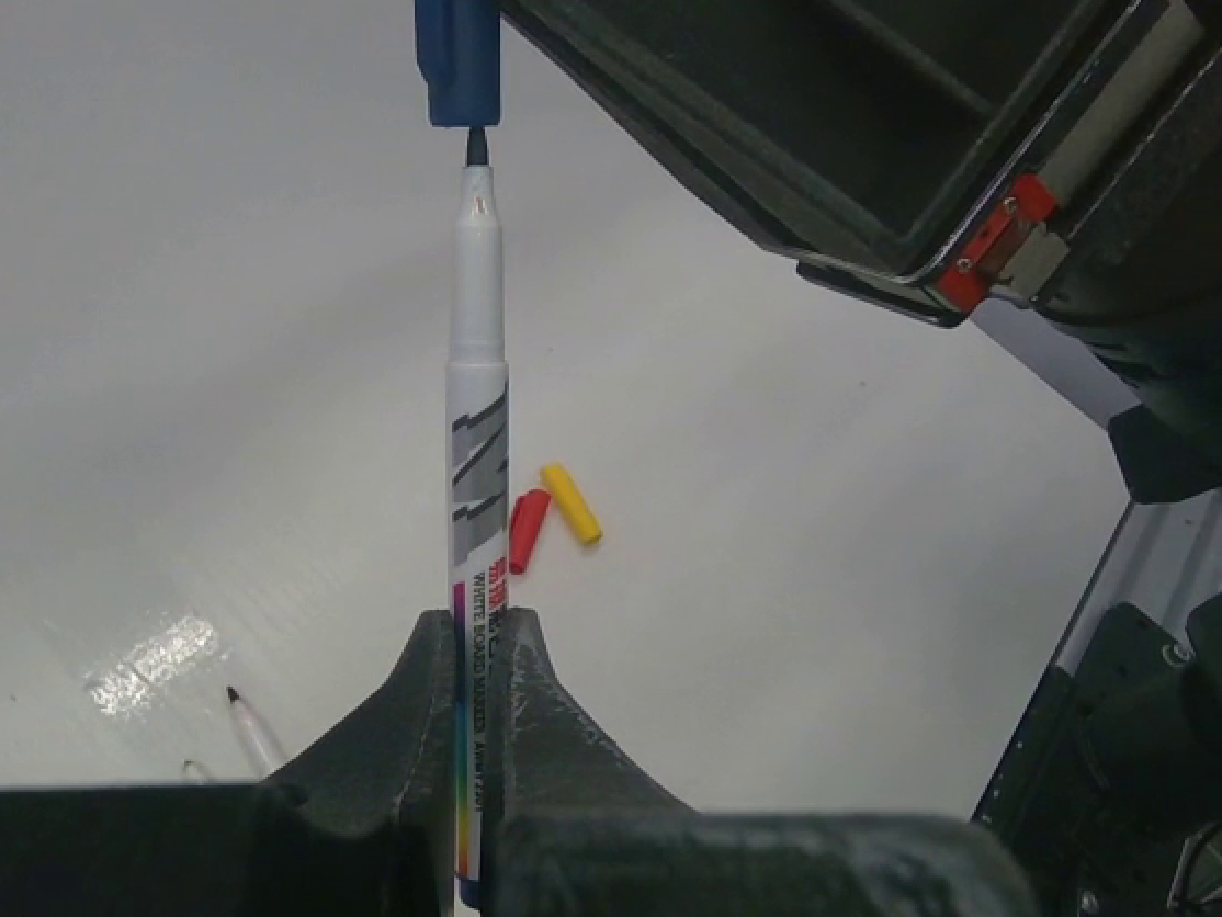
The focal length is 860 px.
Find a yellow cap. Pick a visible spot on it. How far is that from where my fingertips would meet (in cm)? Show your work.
Where the fingertips would meet: at (483, 629), depth: about 14.8 cm
Yellow cap: at (556, 477), depth: about 40.3 cm
Ahead = object depth - fingertip depth = 40.3 - 14.8 = 25.5 cm
Right of the fingertips: about 2.0 cm
Down from the fingertips: about -2.9 cm
Straight-line distance = sqrt(ahead^2 + right^2 + down^2) = sqrt(25.5^2 + 2.0^2 + (-2.9)^2) = 25.7 cm
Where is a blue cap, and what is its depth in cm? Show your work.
Location: (455, 5)
Edge pixels: (417, 39), (499, 39)
Span in pixels = 499 - 417 = 82 px
Actual span: about 1.2 cm
Distance = focal length * actual span / span in pixels = 860 * 1.2 / 82 = 12.6 cm
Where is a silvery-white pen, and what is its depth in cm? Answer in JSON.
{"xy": [479, 374], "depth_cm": 12.9}
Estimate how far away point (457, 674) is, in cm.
11.8
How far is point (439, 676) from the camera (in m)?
0.110
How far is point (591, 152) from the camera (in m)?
0.566
